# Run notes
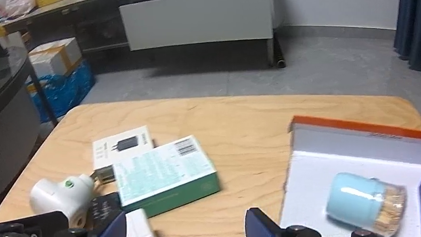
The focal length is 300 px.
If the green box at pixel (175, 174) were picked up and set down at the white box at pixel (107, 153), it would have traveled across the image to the left.
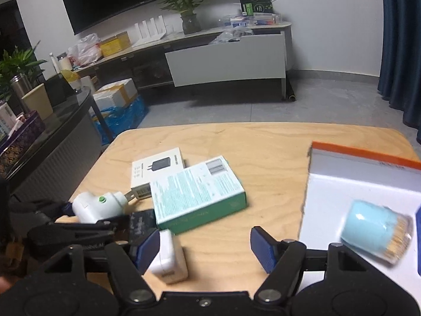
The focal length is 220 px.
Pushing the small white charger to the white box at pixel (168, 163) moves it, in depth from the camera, farther
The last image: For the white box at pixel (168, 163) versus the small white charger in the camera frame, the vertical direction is up.
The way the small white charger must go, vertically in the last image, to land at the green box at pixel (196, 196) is up.
